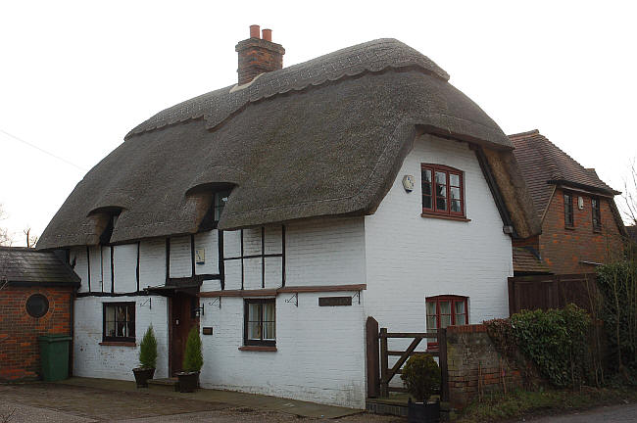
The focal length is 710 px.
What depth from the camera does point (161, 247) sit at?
56.6ft

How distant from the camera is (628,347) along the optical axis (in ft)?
46.0

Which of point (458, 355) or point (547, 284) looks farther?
point (547, 284)

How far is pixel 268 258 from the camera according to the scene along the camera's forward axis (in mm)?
14570

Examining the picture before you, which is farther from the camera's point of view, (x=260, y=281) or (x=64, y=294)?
(x=64, y=294)

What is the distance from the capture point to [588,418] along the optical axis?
1109 centimetres

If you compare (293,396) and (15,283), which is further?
(15,283)

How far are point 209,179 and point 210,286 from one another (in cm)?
246

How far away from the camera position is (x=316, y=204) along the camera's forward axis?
12766 mm

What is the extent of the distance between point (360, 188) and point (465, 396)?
12.6 feet

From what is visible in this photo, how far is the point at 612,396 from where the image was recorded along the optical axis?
13.0 metres

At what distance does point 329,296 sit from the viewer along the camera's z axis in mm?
13266

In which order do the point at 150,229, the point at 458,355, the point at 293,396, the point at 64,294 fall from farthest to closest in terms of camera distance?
the point at 64,294
the point at 150,229
the point at 293,396
the point at 458,355

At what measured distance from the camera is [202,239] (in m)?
16.2

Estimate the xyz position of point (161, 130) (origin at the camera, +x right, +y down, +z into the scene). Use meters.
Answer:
(-4.62, -2.38, 20.89)

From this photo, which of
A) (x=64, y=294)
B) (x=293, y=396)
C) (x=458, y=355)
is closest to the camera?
(x=458, y=355)

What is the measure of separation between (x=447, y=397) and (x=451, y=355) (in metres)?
0.67

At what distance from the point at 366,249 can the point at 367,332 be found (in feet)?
4.93

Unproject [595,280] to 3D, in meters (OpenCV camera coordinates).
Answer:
(5.64, 1.41, 14.48)

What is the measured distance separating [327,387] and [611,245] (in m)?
8.60

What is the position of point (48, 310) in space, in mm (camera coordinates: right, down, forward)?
(-7211, 2657, 18984)

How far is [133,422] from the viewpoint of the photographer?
11398 millimetres

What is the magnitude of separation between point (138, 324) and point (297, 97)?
269 inches
